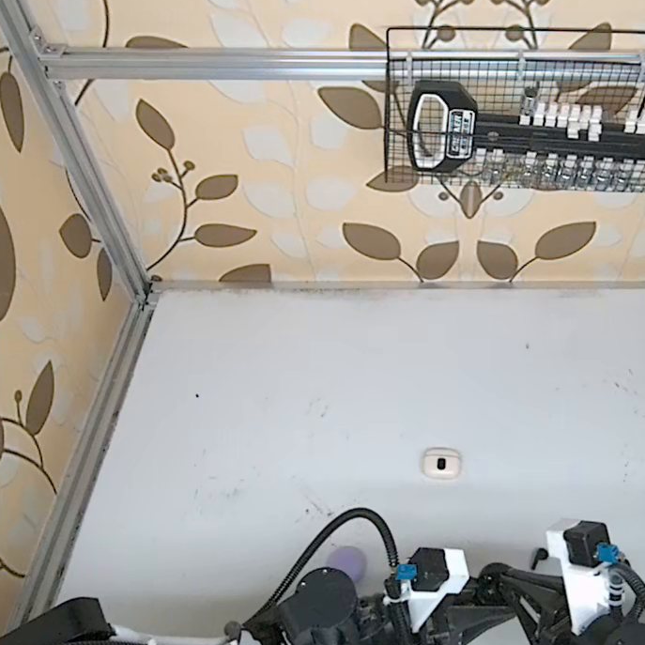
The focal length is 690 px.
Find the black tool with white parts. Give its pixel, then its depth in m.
(446, 133), 0.857 m
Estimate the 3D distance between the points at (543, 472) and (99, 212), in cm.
81.8
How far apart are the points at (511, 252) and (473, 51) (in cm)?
37.0
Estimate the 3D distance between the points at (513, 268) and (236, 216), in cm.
48.6
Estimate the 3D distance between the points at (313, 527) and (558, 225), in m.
0.686
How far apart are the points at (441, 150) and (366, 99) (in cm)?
18.2
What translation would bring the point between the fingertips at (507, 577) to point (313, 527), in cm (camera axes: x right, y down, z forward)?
-19.8, -4.3, 2.9
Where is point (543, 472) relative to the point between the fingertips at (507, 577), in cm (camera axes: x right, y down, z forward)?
8.6, -5.5, 29.7
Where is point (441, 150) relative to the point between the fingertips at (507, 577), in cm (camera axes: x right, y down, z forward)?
-6.1, -48.2, 18.9
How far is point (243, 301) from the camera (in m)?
1.223
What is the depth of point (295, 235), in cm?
118.0
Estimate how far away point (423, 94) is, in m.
0.811
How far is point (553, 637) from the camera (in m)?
0.580
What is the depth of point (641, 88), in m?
0.948
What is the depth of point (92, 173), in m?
1.069
